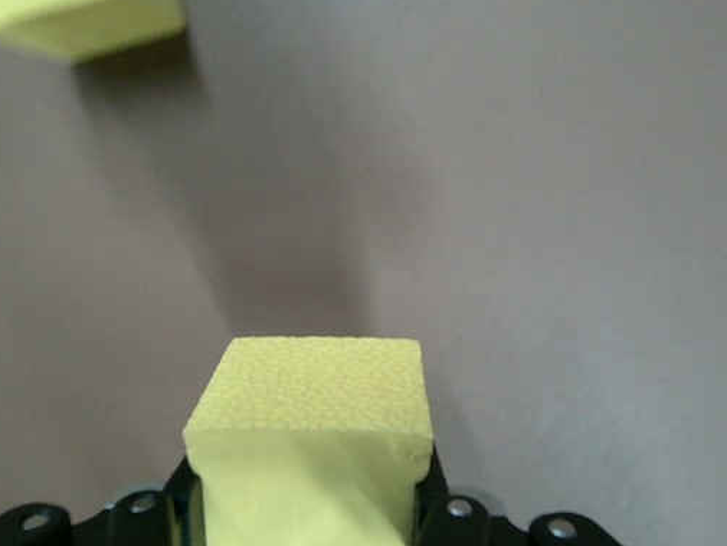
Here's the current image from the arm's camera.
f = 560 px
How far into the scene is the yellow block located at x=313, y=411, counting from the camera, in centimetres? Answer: About 13.2 centimetres from the camera.
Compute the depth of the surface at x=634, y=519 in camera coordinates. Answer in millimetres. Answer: That's 270 millimetres.
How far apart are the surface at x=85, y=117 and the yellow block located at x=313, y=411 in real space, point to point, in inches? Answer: ~8.0 inches
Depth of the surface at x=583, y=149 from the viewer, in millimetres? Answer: It's roughly 237 millimetres from the lens.
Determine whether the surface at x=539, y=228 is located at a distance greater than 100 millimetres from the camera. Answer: Yes.
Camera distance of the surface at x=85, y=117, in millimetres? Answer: 257 millimetres, roughly.
